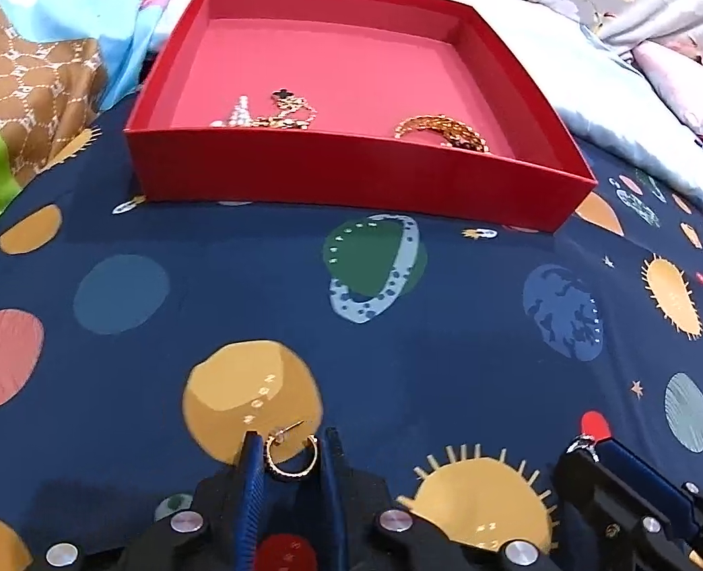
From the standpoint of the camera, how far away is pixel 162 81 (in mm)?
194

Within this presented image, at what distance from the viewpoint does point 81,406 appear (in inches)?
4.46

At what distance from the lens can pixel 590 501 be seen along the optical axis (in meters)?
0.11

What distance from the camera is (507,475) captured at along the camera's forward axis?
0.426 feet

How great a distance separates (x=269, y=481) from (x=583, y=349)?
0.509ft

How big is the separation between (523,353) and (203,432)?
0.434ft

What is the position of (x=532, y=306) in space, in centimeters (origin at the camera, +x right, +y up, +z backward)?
(8.8, -0.8, -18.7)

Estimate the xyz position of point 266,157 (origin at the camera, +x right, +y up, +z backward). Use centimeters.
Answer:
(-3.6, 5.7, -17.4)

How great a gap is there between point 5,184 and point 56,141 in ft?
0.17

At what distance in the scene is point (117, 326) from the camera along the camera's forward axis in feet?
0.45

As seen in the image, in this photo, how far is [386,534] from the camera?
0.226 ft

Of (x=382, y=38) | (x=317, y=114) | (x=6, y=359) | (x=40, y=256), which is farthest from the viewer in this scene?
(x=382, y=38)

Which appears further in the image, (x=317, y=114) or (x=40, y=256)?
(x=317, y=114)

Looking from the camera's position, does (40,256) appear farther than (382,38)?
No

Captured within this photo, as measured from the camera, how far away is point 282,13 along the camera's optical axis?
0.31 m

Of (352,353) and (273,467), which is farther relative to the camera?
(352,353)

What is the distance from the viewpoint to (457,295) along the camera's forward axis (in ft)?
0.59

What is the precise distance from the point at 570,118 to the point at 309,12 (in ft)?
0.87

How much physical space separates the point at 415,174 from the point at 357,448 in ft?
0.41

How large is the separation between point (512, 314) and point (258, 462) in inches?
5.21

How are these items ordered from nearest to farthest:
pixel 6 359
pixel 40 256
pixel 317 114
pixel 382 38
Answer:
pixel 6 359 < pixel 40 256 < pixel 317 114 < pixel 382 38

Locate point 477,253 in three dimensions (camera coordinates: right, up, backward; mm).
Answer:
(63, 17, -200)

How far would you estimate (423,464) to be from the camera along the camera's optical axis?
12.7 cm
